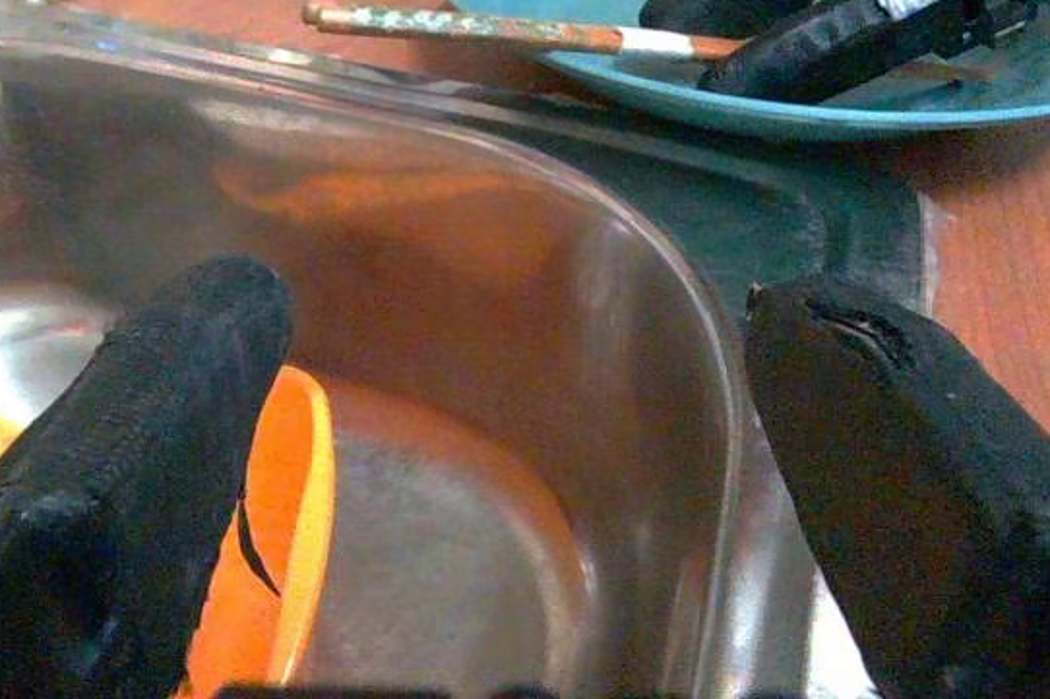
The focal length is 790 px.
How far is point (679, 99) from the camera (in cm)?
20.1
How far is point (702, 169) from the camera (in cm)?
22.9
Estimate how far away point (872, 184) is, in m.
0.221
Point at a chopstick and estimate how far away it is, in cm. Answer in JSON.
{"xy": [326, 16], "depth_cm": 20.0}
